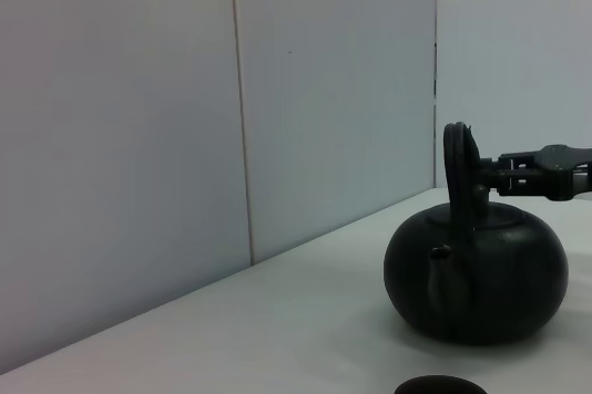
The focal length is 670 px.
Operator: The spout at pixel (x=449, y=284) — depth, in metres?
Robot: roughly 0.427 m
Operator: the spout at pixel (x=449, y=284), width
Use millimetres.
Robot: roughly 28 mm
